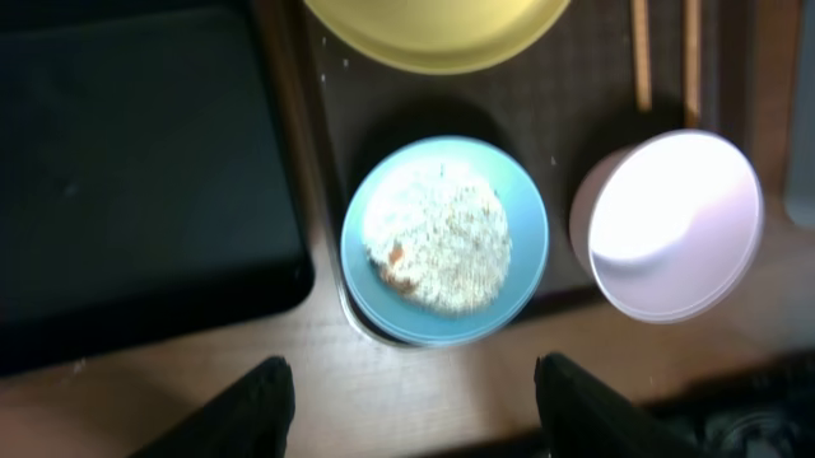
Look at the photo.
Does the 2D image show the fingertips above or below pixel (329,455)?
Above
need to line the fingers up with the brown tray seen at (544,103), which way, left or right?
Right
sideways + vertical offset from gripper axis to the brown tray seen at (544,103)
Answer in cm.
Right: 8.8 cm / up: 2.7 cm
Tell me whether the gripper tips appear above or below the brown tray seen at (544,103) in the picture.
Below
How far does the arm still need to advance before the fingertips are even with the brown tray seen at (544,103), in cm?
About 20.9 cm
